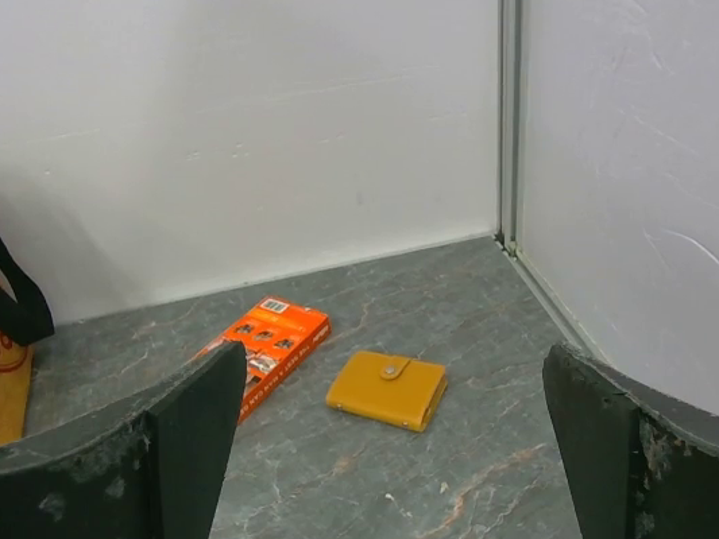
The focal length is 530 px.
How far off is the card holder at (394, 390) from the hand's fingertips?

About 15.3 inches.

